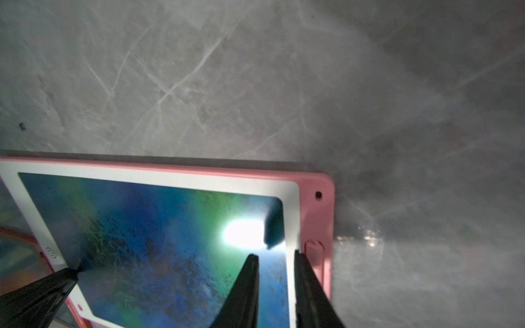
The pink side rail at 317,221 sideways from the fingers: how far? Reply in plain English.
Roughly 0.025 m to the right.
What is the vertical displacement of the pink side rail at 317,221 from the gripper axis in the gripper frame? Reply in plain English.
Nudge it 0.022 m up.
remaining end effector advance to the pink side rail at 317,221? Reply in plain English.
Looks like 0.007 m.
